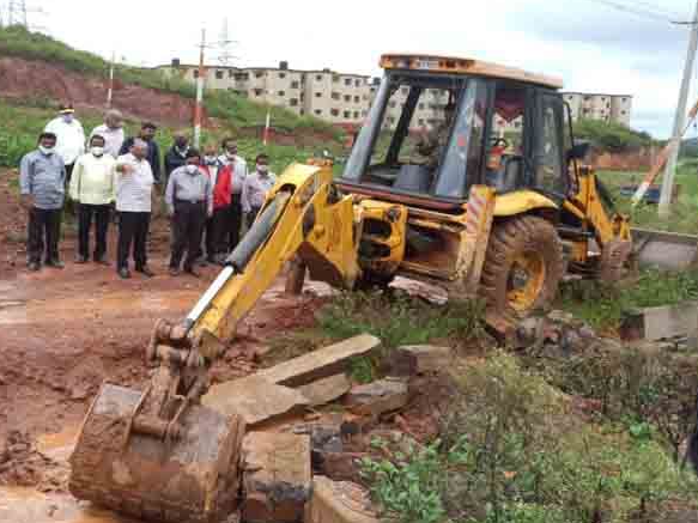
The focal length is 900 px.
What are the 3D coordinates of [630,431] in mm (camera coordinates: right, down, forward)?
(1765, 1068, 5757)

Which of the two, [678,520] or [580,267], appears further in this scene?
[580,267]

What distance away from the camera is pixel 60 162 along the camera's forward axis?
10.2 metres

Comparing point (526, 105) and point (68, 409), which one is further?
point (526, 105)

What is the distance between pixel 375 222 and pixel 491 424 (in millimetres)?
3523

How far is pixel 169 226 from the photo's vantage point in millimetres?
13095

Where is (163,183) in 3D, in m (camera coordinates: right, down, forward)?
(-2.77, -1.16, 13.39)

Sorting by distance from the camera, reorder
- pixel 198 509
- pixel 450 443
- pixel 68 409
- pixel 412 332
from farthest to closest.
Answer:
pixel 412 332 → pixel 68 409 → pixel 450 443 → pixel 198 509

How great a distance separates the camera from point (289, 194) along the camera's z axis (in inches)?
238

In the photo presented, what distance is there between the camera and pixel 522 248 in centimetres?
834

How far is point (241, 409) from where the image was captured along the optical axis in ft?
19.1

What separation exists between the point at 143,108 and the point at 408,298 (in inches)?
1133

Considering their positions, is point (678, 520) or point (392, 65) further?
point (392, 65)

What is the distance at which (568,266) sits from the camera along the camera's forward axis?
32.9 ft

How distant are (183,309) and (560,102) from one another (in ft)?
13.9

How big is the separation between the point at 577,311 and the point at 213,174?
4.75 m

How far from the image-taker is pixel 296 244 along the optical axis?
6072 millimetres

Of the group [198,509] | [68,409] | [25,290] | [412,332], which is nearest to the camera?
[198,509]

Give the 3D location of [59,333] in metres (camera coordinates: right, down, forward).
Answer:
(-2.30, 0.57, 7.10)

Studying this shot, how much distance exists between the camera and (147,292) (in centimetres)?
949

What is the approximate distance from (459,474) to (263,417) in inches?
70.9

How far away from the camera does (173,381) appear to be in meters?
4.64

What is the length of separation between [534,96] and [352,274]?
2767 millimetres
